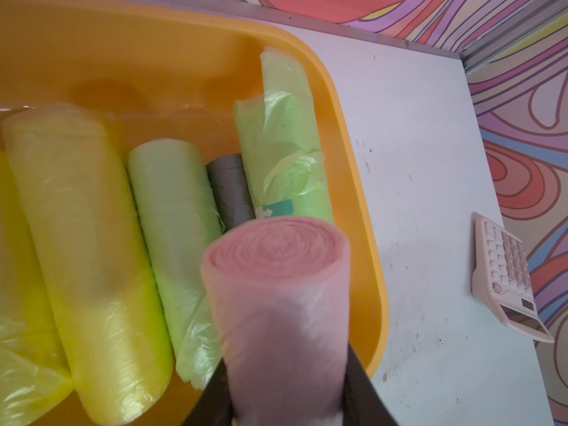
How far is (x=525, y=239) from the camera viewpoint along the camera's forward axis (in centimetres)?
43.0

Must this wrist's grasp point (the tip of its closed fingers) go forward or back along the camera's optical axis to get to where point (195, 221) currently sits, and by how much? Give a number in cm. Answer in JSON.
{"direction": "forward", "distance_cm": 5.3}

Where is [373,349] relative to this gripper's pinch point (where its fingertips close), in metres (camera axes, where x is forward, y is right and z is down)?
(0.077, 0.065, 0.043)

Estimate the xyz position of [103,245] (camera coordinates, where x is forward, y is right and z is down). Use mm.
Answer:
(129, -98, 16)

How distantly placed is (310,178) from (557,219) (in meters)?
0.496

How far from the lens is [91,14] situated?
4.89 inches

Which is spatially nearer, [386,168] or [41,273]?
[41,273]

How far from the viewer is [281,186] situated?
14.3cm

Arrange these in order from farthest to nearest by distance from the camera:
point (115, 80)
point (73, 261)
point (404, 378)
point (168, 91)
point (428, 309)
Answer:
1. point (428, 309)
2. point (404, 378)
3. point (168, 91)
4. point (115, 80)
5. point (73, 261)

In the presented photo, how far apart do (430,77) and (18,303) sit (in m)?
0.501

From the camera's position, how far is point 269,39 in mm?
170

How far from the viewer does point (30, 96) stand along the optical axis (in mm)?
153

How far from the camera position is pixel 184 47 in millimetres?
157

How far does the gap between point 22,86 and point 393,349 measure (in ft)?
1.241

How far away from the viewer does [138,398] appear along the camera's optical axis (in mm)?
133

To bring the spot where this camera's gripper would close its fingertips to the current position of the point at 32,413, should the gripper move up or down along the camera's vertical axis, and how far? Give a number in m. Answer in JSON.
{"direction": "down", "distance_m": 0.040}

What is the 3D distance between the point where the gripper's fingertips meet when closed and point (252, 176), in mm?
94

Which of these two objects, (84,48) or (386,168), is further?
(386,168)

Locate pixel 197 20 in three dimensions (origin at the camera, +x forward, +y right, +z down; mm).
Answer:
(146, -54, -113)

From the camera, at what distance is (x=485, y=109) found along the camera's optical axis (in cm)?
45.5

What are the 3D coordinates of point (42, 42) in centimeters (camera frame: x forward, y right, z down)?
(12.8, -13.3, -8.8)

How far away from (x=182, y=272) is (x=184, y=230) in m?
0.024

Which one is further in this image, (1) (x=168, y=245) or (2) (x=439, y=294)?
(2) (x=439, y=294)

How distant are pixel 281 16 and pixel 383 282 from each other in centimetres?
30.4

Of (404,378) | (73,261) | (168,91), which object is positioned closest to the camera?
(73,261)

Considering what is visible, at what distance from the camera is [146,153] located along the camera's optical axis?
149mm

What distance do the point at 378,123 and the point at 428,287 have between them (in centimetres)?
20.6
